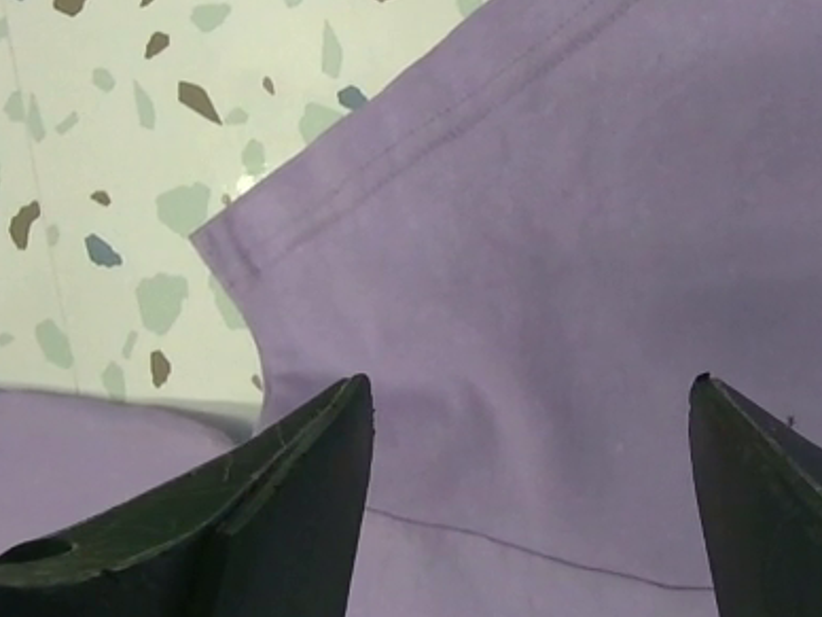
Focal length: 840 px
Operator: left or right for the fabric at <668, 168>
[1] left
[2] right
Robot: 2
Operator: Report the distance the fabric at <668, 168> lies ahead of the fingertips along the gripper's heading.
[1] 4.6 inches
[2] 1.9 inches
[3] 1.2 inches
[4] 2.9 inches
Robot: 4
